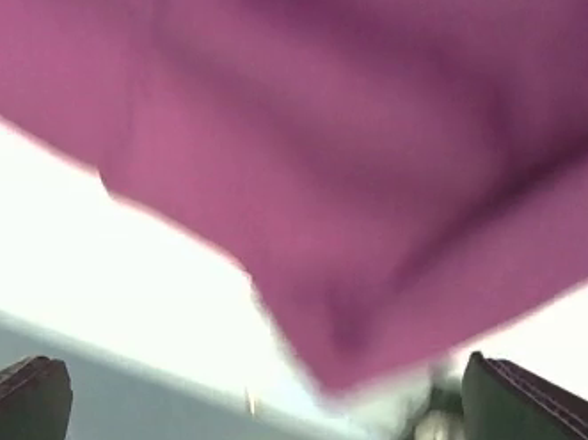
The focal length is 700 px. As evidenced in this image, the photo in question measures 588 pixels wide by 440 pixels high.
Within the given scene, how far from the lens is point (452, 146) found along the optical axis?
26.6 centimetres

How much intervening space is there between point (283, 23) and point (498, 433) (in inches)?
6.69

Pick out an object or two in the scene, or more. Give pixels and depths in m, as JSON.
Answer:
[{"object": "cloth", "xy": [413, 64], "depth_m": 0.250}]

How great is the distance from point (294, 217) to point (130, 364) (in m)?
0.160

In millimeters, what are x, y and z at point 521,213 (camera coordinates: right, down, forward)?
(89, -2, 278)

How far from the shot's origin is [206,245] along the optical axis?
0.326 m

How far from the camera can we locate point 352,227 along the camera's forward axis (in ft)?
0.985

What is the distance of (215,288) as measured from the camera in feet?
1.132

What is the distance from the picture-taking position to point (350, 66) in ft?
0.838

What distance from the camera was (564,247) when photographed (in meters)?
0.283

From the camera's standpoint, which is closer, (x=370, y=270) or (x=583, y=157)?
(x=583, y=157)

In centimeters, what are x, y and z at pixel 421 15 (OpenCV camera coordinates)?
(4.2, -6.7, 23.9)

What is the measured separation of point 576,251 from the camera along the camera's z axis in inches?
11.14

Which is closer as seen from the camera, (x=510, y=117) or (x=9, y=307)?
(x=510, y=117)

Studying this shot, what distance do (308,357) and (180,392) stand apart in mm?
110

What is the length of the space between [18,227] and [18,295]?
0.053m

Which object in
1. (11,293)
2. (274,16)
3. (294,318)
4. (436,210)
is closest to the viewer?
(274,16)

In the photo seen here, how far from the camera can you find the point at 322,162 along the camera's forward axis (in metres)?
0.283
